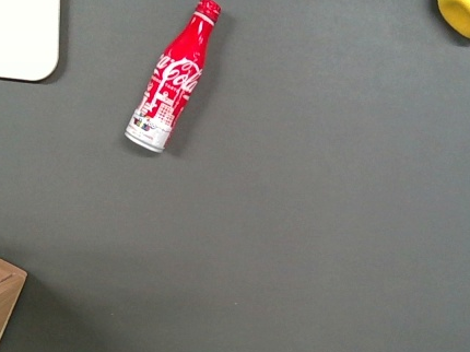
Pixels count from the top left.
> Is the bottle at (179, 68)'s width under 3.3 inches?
Yes
